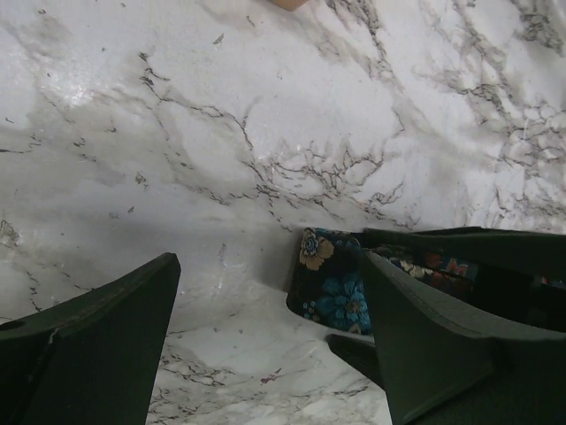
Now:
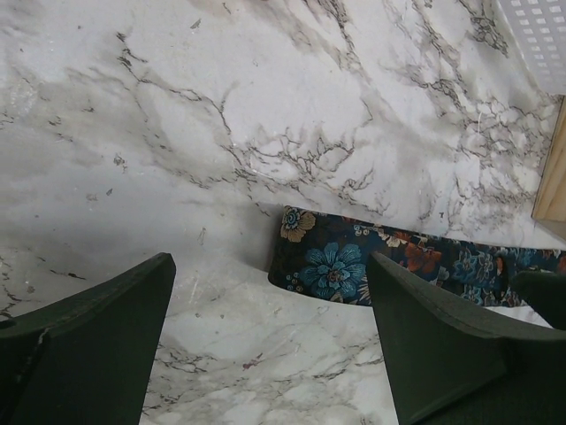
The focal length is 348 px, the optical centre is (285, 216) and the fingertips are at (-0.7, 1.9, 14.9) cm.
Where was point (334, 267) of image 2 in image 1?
[353, 297]
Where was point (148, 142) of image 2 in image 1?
[169, 161]
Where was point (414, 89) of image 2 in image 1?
[451, 96]
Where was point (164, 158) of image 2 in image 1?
[185, 176]
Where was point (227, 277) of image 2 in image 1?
[247, 293]
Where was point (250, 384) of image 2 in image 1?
[268, 398]
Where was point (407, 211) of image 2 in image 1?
[439, 225]
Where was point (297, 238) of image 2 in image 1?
[315, 266]
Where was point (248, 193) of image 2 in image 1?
[269, 209]
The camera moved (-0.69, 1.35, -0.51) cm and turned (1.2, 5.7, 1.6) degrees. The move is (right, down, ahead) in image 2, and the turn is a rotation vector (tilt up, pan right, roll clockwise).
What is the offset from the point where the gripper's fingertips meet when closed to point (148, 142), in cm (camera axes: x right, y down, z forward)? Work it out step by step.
Match in image 1: (169, 161)
Lens distortion: small
Without the rotation = (169, 161) rotated by (-1.2, -5.7, -1.6) degrees = (128, 170)
Disparity in y = 170 − 142 = 28 px
Pixels from centre = 170 − 216 = -46 px
Depth = (focal length × move down − pixels from centre × move ahead) / disparity = (348 × 1.35 − (-46) × (-0.51)) / 28 = (469.8 − 23.46) / 28 = 446.34 / 28 = 15.9 cm
Right of the camera = (x − centre x) × depth / focal length = (148 − 285) × 15.9 / 348 = -6.3 cm
Down from the camera = (y − centre y) × depth / focal length = (142 − 216) × 15.9 / 348 = -3.4 cm
Offset = (right, down, depth) − fingertips = (-6.3, -3.4, 15.9) − (-0.7, 1.9, 14.9) = (-5.6, -5.3, 1.0) cm
Between the fingers? no
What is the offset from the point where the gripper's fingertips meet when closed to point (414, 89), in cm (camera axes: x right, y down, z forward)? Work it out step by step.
Match in image 1: (451, 96)
Lens distortion: small
Without the rotation = (451, 96) rotated by (-1.2, -5.7, -1.6) degrees = (406, 105)
Disparity in y = 105 − 89 = 16 px
Pixels from centre = 105 − 216 = -111 px
Depth = (focal length × move down − pixels from centre × move ahead) / disparity = (348 × 1.35 − (-111) × (-0.51)) / 16 = (469.8 − 56.61) / 16 = 413.19 / 16 = 25.8 cm
Right of the camera = (x − centre x) × depth / focal length = (414 − 285) × 25.8 / 348 = 9.6 cm
Down from the camera = (y − centre y) × depth / focal length = (89 − 216) × 25.8 / 348 = -9.4 cm
Offset = (right, down, depth) − fingertips = (9.6, -9.4, 25.8) − (-0.7, 1.9, 14.9) = (10.3, -11.3, 10.9) cm
Between the fingers? no
